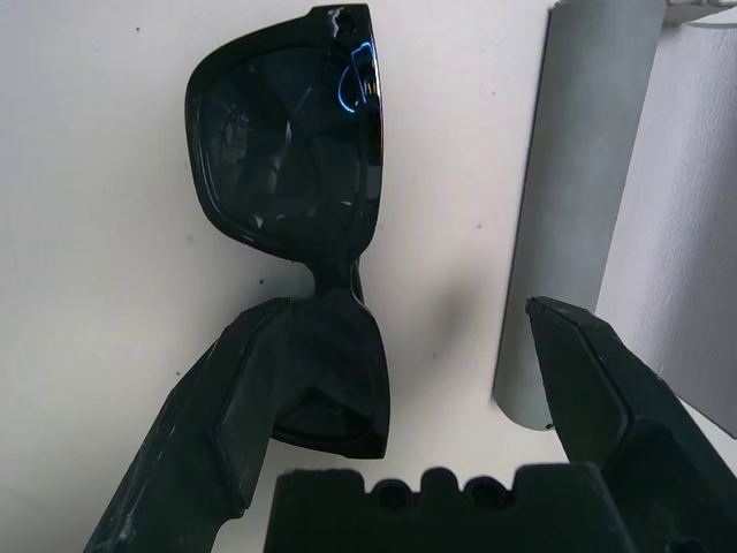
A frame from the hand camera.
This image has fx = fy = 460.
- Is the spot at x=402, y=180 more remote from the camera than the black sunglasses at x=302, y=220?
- Yes.
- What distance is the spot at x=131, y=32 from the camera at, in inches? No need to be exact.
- Around 4 inches.
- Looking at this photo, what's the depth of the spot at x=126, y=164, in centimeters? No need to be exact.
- Around 12 centimeters.
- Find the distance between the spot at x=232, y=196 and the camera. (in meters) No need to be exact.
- Around 0.12 meters.
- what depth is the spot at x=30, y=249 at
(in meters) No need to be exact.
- Around 0.12 meters.
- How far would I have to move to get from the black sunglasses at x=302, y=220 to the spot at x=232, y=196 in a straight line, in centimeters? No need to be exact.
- Around 2 centimeters.
